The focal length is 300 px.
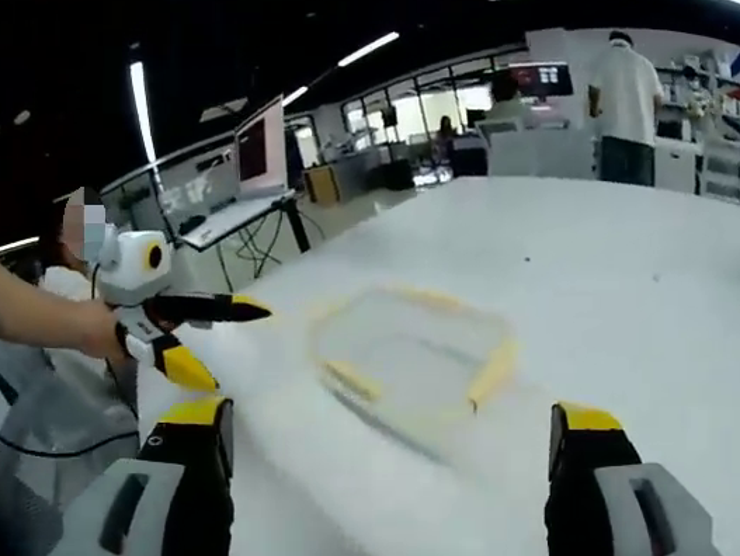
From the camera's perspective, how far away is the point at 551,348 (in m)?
0.254

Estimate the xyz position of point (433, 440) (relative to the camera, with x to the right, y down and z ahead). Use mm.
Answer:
(50, 132, 212)

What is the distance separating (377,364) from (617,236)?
473 mm

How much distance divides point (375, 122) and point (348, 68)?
4.409ft

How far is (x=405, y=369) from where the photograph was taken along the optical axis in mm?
295

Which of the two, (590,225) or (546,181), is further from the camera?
(546,181)

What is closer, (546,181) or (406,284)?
(406,284)

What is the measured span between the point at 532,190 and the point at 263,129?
2.532 ft

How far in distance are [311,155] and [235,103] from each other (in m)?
1.797

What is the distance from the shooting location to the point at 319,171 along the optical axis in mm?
4626

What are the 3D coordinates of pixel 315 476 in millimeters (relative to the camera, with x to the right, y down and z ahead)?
(-47, 165, 205)

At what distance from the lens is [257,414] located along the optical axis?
28.3 cm

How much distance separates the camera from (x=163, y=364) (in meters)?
0.181

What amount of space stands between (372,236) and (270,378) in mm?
452

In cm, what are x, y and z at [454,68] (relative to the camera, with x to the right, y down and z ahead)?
(139.3, -357.7, 400.6)

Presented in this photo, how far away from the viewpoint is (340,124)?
17.084 feet

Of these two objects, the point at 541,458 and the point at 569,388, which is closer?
the point at 541,458

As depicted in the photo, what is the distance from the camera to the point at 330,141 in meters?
5.061

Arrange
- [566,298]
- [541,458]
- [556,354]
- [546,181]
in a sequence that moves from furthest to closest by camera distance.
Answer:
1. [546,181]
2. [566,298]
3. [556,354]
4. [541,458]

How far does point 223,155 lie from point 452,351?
18.081 ft

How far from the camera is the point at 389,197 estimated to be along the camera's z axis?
4.343m

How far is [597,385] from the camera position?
19.4 centimetres

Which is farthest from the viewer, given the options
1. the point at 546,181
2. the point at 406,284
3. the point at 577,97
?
the point at 577,97
